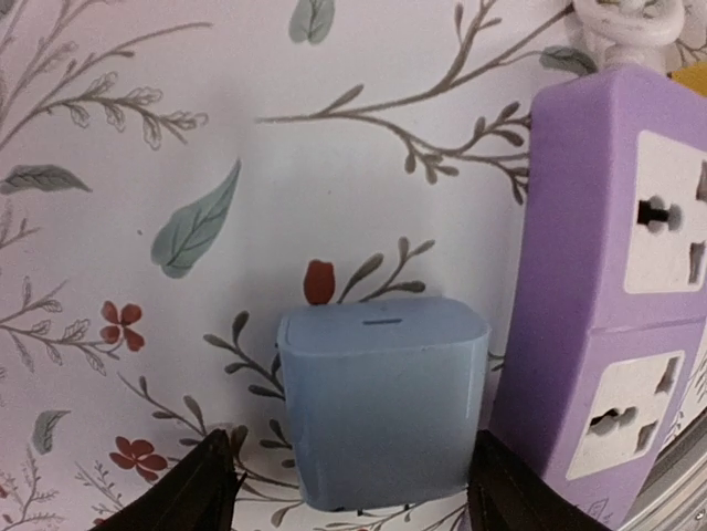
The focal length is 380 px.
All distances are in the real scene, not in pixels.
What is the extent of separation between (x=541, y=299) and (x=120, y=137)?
0.356 ft

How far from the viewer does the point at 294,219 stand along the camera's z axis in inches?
3.35

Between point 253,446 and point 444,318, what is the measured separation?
65mm

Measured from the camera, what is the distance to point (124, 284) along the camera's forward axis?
0.276 ft

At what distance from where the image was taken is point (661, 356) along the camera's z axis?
0.225ft

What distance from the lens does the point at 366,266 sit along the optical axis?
0.089 m

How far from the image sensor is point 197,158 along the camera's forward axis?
0.263 feet

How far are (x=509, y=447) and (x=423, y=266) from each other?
0.056 meters

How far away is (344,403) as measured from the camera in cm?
6.6

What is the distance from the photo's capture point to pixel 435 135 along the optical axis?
0.276 feet

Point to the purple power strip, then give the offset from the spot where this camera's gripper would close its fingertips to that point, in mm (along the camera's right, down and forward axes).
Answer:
[619,288], offset (54, -47, -30)

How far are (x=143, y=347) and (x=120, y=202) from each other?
0.038m

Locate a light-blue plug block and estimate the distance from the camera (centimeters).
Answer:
[381, 399], 6.7 centimeters

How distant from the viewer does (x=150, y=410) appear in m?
0.091

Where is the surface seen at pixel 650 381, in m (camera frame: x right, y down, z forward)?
(0.074, 0.030, 0.070)

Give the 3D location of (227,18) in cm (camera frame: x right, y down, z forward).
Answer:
(-2.9, -5.7, 7.4)

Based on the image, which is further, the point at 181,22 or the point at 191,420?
the point at 191,420
